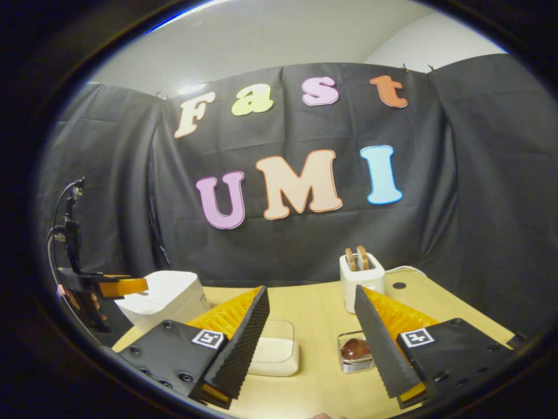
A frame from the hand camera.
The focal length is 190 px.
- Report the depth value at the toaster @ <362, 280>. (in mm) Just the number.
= 435
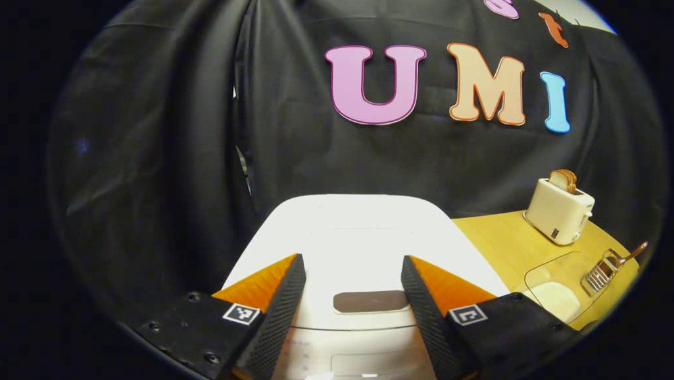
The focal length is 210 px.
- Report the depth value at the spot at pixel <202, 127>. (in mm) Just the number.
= 438
